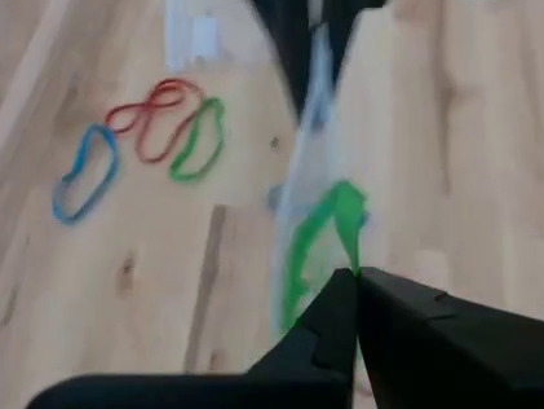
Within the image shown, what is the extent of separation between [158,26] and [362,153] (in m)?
0.212

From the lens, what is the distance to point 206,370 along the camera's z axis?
0.906ft

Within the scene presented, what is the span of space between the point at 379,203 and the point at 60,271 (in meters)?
0.231

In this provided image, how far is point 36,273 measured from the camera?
29.6 cm

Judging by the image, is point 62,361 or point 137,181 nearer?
point 62,361

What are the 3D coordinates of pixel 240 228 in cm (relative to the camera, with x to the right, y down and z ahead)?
(-2.2, 1.8, 30.8)

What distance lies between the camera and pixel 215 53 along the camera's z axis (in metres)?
0.368

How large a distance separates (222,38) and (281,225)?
18.1 cm

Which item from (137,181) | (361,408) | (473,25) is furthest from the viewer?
(473,25)

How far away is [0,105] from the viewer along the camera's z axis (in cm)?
34.7

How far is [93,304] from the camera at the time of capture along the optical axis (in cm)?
28.8

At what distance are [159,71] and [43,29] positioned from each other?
10.9 centimetres

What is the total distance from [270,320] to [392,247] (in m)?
0.102

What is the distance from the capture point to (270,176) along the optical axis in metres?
0.324

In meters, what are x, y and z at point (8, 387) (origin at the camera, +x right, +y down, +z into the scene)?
(-0.161, 0.113, 0.269)

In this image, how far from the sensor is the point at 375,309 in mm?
81

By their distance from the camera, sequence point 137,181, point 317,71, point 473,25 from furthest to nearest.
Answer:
point 473,25
point 137,181
point 317,71

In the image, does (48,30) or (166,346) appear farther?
(48,30)

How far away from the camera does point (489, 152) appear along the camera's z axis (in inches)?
13.06

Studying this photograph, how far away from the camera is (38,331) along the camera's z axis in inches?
11.09

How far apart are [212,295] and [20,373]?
125 millimetres

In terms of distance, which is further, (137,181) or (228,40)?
(228,40)

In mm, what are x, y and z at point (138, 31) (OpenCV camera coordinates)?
(-114, -150, 376)
